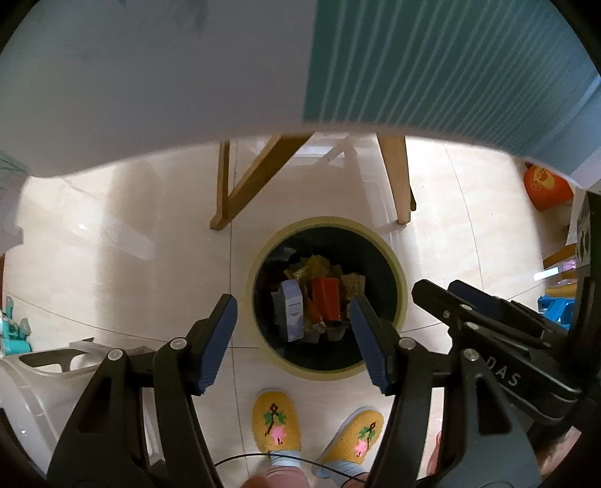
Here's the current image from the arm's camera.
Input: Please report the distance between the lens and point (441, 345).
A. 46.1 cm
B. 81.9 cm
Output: A. 46.1 cm
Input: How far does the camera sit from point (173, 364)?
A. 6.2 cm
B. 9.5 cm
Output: A. 6.2 cm
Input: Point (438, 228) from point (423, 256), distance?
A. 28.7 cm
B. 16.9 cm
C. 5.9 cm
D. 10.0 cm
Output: D. 10.0 cm
